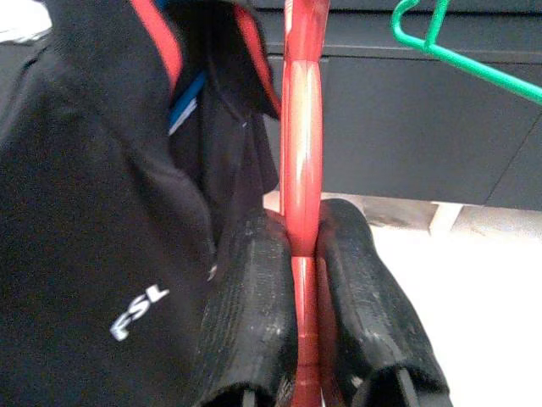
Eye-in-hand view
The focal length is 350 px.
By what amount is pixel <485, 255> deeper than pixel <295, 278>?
roughly 31.2 inches
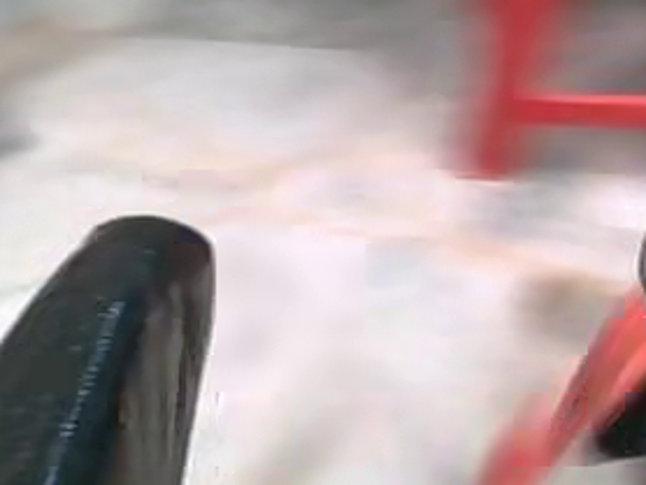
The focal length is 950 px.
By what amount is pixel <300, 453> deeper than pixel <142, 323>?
roughly 33.4 inches
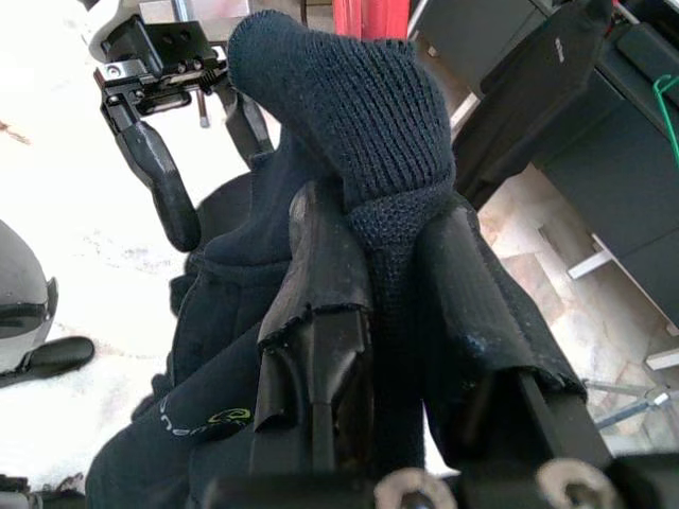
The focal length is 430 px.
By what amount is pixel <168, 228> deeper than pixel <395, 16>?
roughly 5.7 inches
